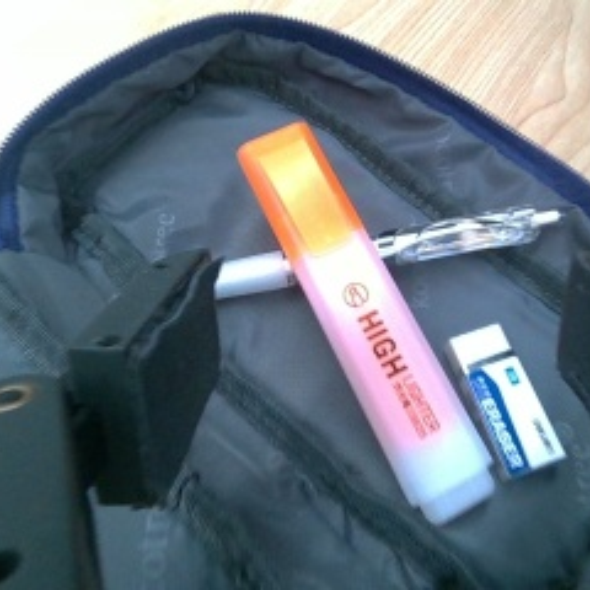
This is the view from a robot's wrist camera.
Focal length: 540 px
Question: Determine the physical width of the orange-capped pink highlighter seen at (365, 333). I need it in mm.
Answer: 24 millimeters

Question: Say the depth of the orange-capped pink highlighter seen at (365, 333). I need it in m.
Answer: 0.151 meters

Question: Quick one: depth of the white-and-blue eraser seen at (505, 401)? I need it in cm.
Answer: 15.5 centimeters

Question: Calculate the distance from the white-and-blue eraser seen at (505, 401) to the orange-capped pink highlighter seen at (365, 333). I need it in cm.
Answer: 4.6 centimeters

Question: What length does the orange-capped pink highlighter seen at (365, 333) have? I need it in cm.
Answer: 12.3 centimeters

